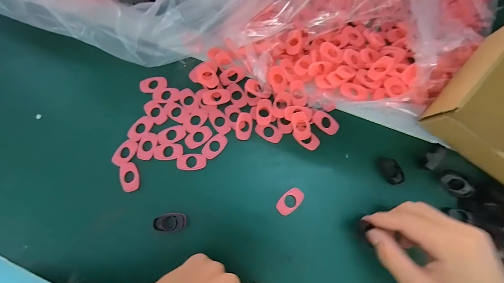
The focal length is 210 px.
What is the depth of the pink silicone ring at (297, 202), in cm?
23.2
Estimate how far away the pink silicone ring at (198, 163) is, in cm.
24.5
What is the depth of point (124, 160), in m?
0.246
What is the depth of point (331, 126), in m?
0.248
